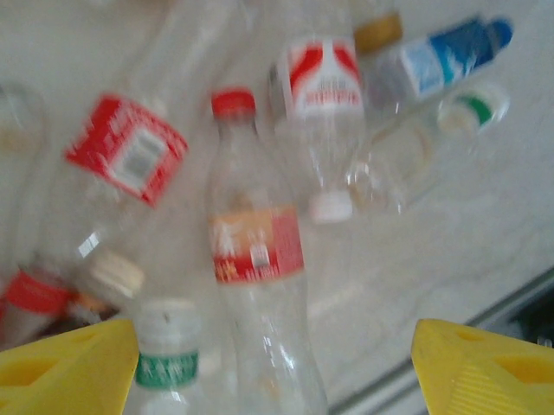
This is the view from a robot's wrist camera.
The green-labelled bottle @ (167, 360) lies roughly 0.14 m from the fingertips.
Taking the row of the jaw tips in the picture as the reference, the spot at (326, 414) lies below it.
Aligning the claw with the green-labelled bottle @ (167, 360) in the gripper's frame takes 0.06 m left and 0.10 m down.
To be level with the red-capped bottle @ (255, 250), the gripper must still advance 0.11 m.
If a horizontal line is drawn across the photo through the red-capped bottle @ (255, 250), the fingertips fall below it.
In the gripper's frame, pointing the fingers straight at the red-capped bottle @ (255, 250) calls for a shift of 0.01 m left and 0.04 m down.
